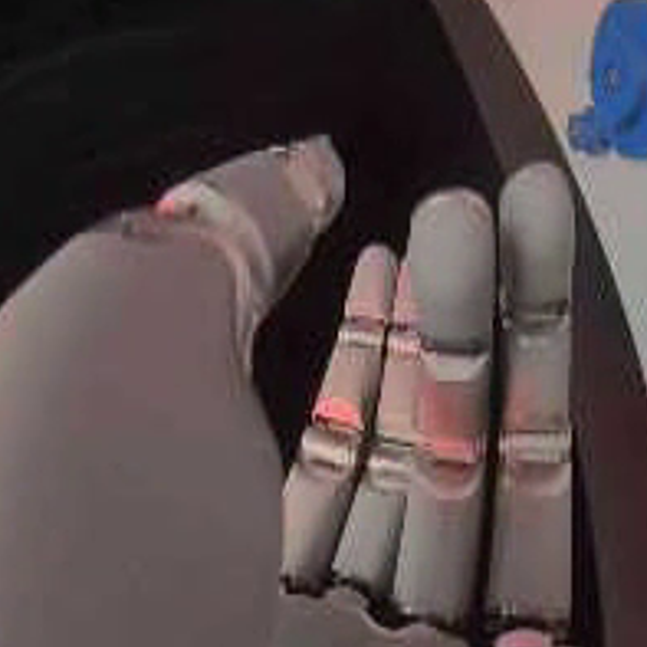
> Tell me the distance from the viewpoint to the point at [622, 290]. [inches] Roughly is fine. Leave out the unit.
9
> Estimate the camera's range to the point at [622, 129]. [inches] Roughly is fine. Leave out the unit.
7
> Going by depth from the camera, is the point at [592, 366] the nearer one relative to the point at [520, 123]? Yes or no?
Yes.
> dist the point at [628, 346] to the point at [520, 123] (inches)? Roughly is fine. Leave out the unit.
7
> How far back from the lens is the point at [612, 257] (inches)? Roughly is fine. Leave out the unit.
9
> How far does the camera sit from the point at [628, 346] (inches)? Roughly is fine. Leave out the unit.
9
> Estimate how far from the lens the point at [615, 477] is. [inches] Roughly is fine. Leave out the unit.
10
